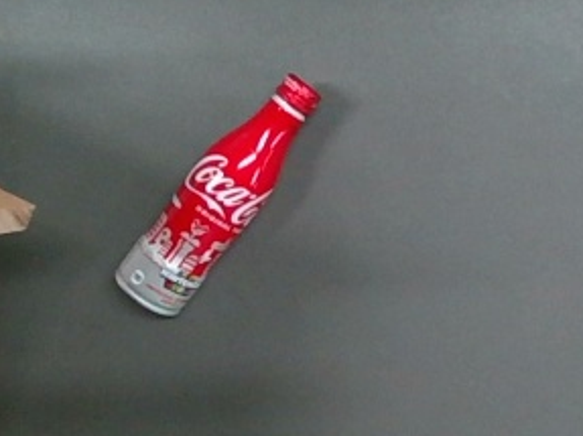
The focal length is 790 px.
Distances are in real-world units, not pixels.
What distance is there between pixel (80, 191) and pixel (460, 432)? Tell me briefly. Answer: approx 33.8 cm
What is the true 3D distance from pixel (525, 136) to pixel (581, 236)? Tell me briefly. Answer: Best guess: 8.5 cm.
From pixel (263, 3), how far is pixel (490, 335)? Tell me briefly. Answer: Somewhere around 29.3 cm.
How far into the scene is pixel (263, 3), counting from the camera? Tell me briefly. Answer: Estimated at 57.7 cm.
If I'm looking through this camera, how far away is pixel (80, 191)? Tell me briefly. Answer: 61.1 cm from the camera.
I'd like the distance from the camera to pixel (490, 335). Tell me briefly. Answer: It's roughly 57.1 cm from the lens.
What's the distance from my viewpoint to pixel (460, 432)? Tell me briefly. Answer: Roughly 58.1 cm.
